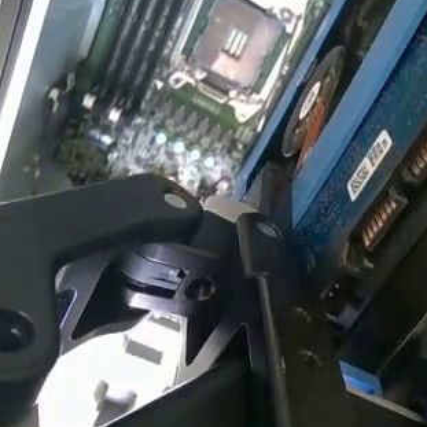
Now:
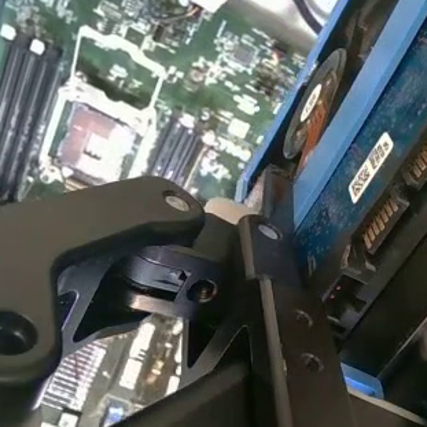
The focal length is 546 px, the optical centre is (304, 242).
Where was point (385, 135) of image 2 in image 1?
moved
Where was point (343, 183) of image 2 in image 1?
moved
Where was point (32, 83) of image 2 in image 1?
out of view
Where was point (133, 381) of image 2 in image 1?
hidden
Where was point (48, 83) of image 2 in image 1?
out of view
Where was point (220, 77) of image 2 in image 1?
out of view
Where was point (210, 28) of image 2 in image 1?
out of view
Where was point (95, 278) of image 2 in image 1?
on the gripper
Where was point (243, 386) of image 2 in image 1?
on the gripper
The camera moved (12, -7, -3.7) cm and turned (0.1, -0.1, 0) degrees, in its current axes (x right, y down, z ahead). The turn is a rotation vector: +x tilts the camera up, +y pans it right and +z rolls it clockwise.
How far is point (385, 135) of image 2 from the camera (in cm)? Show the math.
Match in image 1: it moved, so can't triangulate
Depth ≈ 11.3 cm
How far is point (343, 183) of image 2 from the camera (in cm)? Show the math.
Match in image 1: it moved, so can't triangulate
Depth ≈ 12.2 cm
